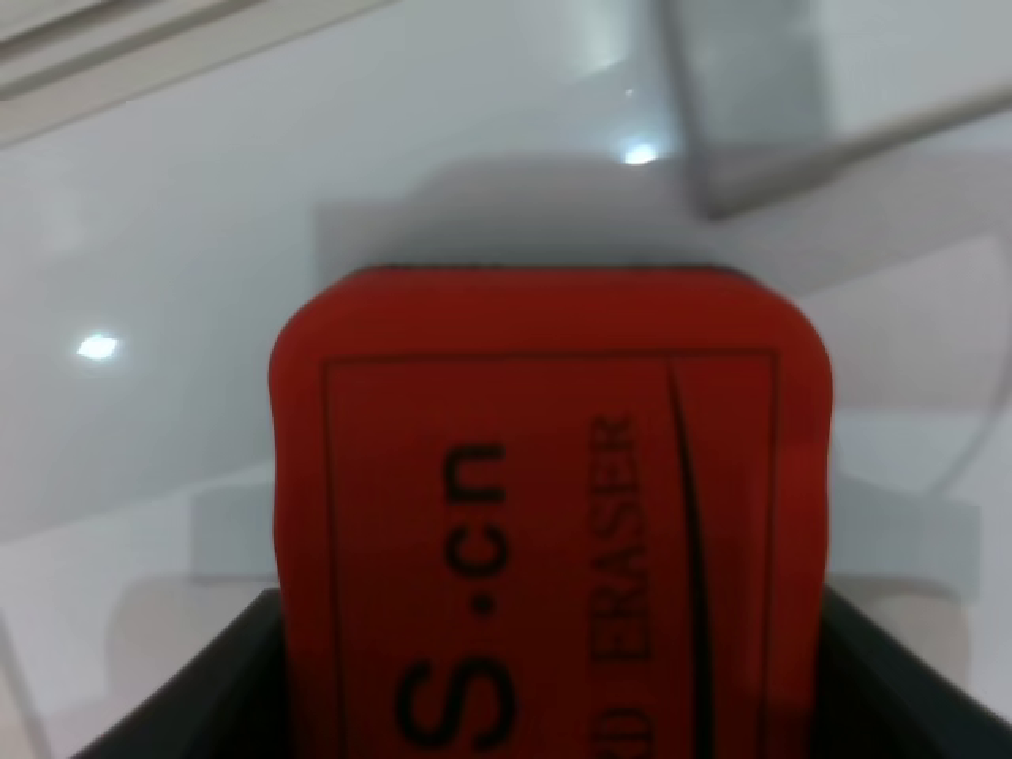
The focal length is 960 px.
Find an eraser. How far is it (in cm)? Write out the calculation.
Pixel: (544, 476)
Opposite edges: (275, 513), (827, 513)
Size in the image = 827 − 275 = 552 px
True size ≈ 5.0 cm
Depth = focal length × true size / size in the image = 960 × 5.0 / 552 = 8.7 cm
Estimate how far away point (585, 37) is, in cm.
10.4
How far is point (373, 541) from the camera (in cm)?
8.7
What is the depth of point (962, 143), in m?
0.106
